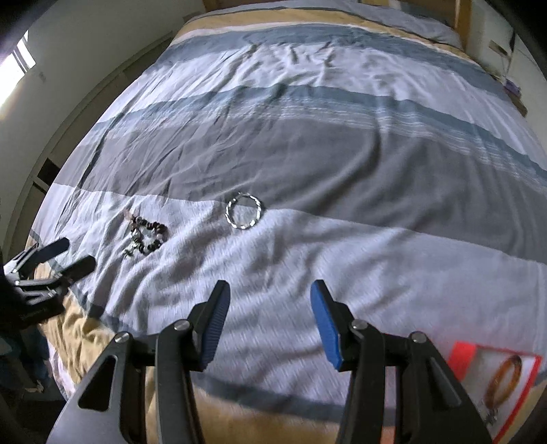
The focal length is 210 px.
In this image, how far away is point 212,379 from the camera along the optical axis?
161 millimetres

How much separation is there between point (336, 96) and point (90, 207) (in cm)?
50.2

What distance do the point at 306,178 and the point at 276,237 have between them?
0.076 m

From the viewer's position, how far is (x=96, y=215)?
0.937 ft

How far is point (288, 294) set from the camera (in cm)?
18.6

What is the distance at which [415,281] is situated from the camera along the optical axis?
0.538 ft

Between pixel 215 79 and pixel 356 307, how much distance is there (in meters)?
0.526

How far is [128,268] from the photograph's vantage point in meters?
0.226

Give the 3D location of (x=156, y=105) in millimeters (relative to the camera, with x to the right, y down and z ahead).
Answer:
(-291, -316, 406)

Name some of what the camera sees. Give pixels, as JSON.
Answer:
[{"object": "amber bangle", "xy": [504, 380]}, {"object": "twisted silver bangle", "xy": [244, 214]}, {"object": "red-edged tray", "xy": [461, 351]}]

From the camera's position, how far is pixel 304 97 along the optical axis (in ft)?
0.981

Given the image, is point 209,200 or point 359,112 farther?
point 359,112

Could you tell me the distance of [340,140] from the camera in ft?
0.804

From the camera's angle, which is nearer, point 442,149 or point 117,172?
point 442,149

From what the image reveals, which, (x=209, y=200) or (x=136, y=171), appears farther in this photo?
(x=136, y=171)

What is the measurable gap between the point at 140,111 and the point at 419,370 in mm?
654

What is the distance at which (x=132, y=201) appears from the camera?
0.898 feet

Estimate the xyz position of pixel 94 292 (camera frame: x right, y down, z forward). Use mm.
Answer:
(-258, 93, 217)
